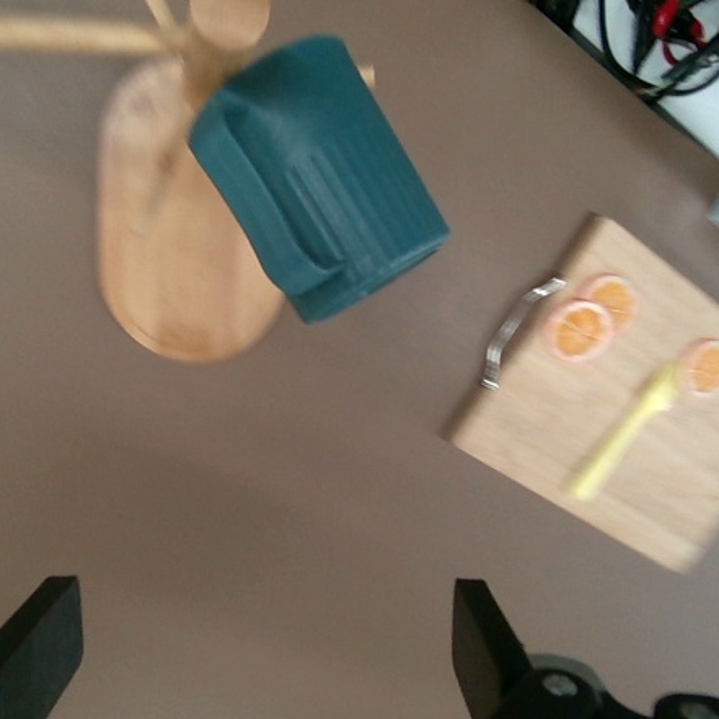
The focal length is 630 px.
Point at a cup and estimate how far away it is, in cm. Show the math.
Location: (295, 142)
Edge pixels: (249, 65), (377, 289)
Span in pixels = sqrt((377 - 249)^2 + (289 - 65)^2) = 258 px
True span ≈ 9.6 cm
Depth = focal length * true span / span in pixels = 630 * 9.6 / 258 = 23.4 cm
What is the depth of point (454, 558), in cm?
62.7
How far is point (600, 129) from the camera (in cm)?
53.2
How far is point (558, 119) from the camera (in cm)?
52.2
